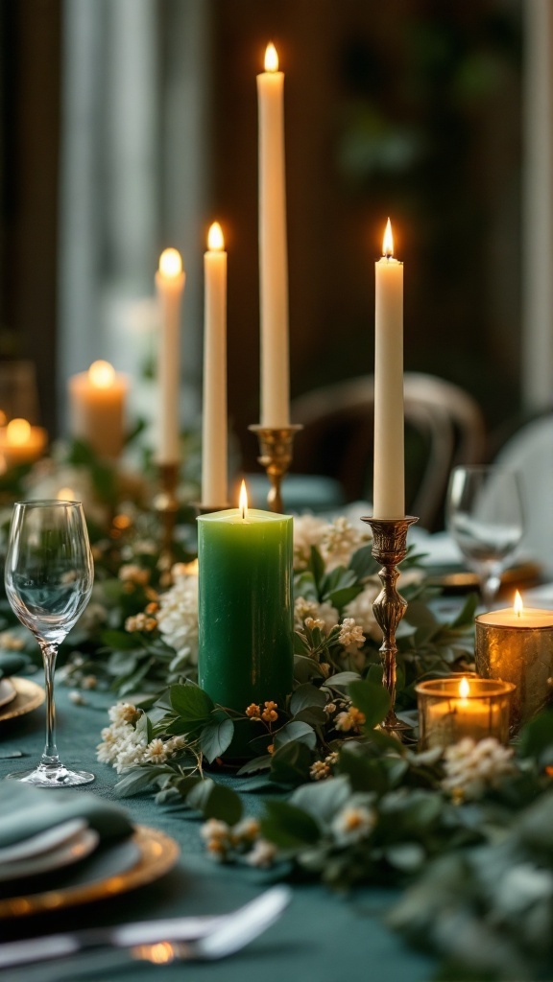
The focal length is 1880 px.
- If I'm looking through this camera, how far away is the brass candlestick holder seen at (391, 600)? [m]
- 1.409m
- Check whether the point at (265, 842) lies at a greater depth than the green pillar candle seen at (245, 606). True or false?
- false
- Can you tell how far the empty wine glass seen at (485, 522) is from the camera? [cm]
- 187.2cm
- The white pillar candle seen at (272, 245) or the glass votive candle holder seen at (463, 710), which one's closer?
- the glass votive candle holder
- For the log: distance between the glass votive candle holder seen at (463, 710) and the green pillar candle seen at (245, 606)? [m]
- 0.220m
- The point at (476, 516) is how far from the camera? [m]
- 1.881m
